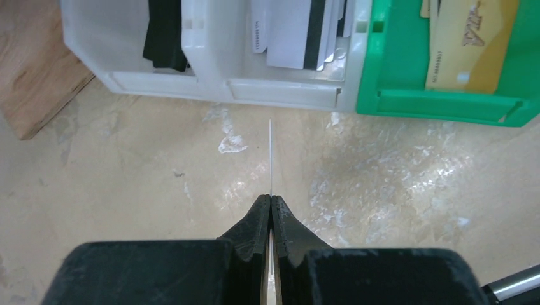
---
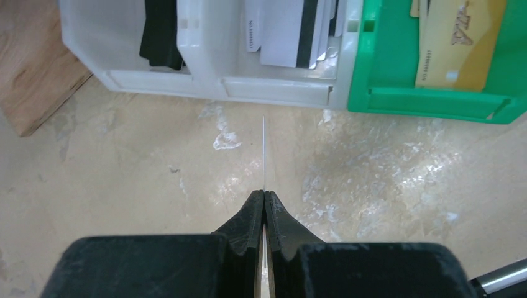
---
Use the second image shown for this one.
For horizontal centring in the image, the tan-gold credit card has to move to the left.
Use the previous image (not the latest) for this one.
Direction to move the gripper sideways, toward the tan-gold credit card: right.
